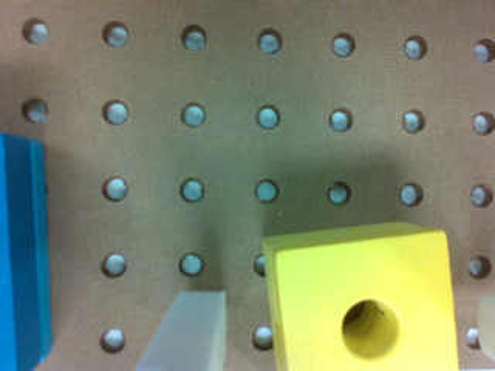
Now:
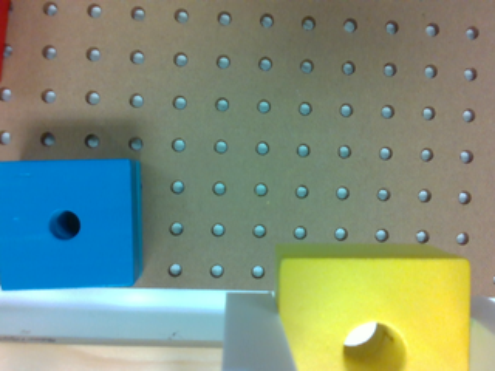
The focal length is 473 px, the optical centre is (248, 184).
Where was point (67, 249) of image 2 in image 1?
out of view
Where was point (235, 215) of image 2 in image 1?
[222, 238]
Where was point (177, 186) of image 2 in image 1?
[115, 189]
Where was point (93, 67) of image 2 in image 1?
out of view
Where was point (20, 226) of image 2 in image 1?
out of view
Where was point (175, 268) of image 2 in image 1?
[114, 336]
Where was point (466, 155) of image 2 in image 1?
out of view
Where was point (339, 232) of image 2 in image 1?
hidden
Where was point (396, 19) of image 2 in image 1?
out of view
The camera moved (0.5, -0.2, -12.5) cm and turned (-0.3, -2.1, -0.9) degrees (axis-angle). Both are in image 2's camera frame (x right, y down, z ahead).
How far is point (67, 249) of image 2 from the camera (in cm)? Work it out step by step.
In image 1: out of view, so can't triangulate
Depth ≈ 25.0 cm
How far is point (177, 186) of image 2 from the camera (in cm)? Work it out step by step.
In image 1: (115, 189)
Lens distortion: small
With the camera's turn undone = (115, 189) rotated by (0.3, 2.1, 0.9) degrees = (133, 185)
Disparity in x = 133 − 177 = -44 px
Pixels from centre = 133 − 248 = -115 px
Depth = (focal length × move right − pixels from centre × move ahead) / disparity = (473 × 0.5 − (-115) × (-12.5)) / (-44) = (236.5 − 1437.5) / (-44) = -1201 / (-44) = 27.3 cm
